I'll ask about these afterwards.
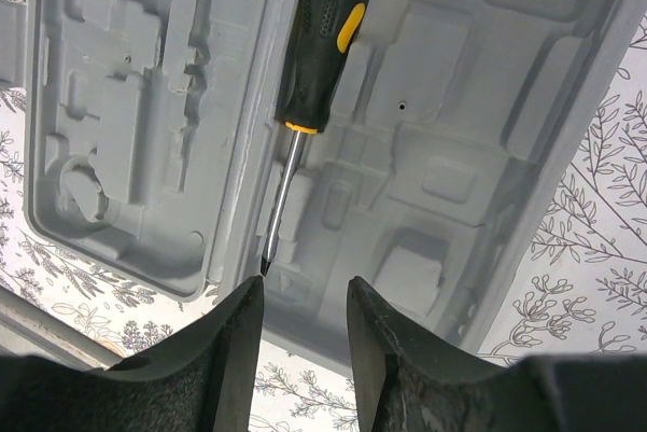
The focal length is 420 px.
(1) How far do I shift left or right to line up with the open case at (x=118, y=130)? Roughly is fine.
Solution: left by 9 cm
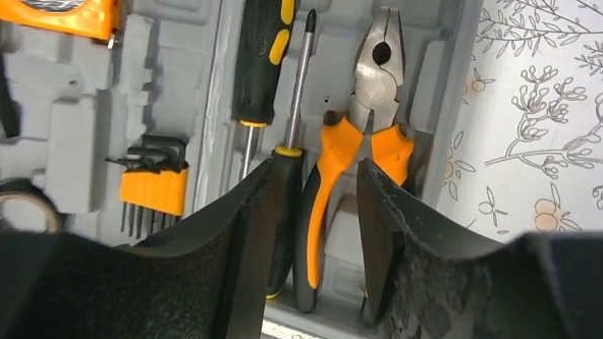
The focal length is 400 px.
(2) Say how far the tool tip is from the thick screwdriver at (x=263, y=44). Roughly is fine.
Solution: 8 cm
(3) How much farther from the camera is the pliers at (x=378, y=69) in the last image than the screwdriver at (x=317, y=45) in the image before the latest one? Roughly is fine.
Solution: 3 cm
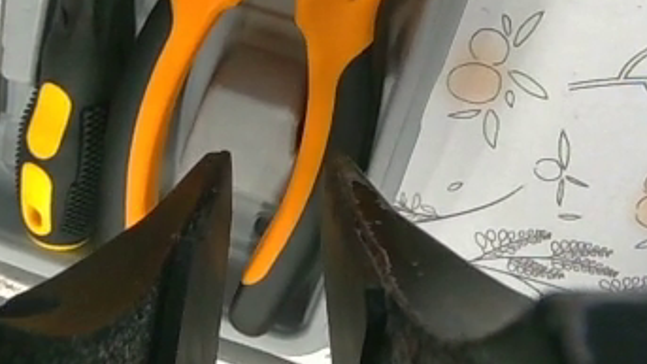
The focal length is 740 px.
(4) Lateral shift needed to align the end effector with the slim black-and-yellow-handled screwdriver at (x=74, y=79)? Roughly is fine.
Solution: left by 5 cm
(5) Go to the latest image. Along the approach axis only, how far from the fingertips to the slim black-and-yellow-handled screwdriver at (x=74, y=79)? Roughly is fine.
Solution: 3 cm
